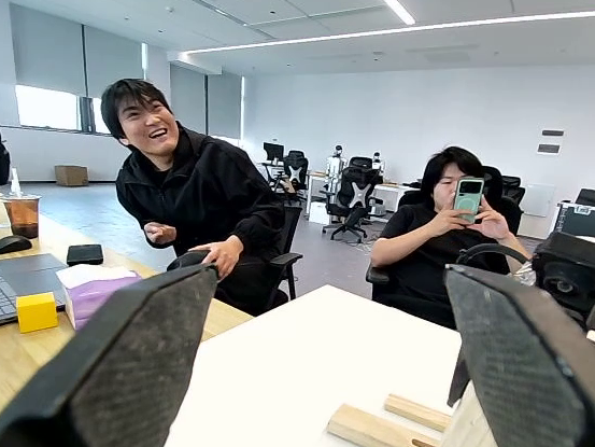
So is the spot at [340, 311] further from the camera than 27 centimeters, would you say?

Yes.

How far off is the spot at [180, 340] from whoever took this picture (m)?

0.075 meters.

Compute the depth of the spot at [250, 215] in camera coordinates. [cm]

108.6 centimeters.

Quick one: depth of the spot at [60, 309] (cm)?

60.8 centimeters.

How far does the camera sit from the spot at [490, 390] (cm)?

6.7 centimeters.

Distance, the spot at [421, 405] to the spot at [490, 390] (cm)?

43.2 centimeters.

